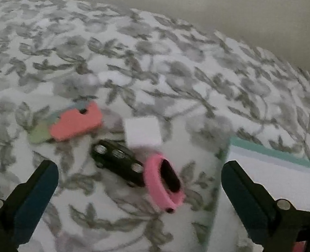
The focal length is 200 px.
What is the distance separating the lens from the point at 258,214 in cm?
7.4

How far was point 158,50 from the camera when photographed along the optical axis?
0.357 metres

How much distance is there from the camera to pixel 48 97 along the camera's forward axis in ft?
0.876

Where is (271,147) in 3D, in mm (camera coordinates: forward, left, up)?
(278, -184, -37)

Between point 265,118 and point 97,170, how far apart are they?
27.2 cm

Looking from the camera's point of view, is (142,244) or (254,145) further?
(254,145)

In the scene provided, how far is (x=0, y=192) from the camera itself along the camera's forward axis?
186 millimetres

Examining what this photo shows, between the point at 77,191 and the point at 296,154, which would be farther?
the point at 296,154

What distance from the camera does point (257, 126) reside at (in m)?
0.286

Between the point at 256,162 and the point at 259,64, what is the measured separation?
0.241m

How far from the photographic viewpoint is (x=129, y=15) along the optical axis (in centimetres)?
41.5

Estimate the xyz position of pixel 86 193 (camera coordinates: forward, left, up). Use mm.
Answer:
(211, 76, -79)

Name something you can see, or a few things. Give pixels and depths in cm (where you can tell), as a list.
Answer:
- floral bedspread (107,64): 32.0 cm
- pink band (164,183)
- teal-rimmed tray (286,159): 24.7 cm
- black toy car (118,162): 20.7 cm
- coral case (76,125): 23.4 cm
- white cube (143,133): 23.2 cm

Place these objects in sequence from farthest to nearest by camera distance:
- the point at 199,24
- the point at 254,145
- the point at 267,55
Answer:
the point at 199,24 > the point at 267,55 > the point at 254,145

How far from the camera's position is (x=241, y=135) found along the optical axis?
0.919 ft

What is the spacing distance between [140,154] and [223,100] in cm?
16.3

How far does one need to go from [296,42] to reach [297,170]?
1.218 feet

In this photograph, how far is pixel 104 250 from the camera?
181 millimetres
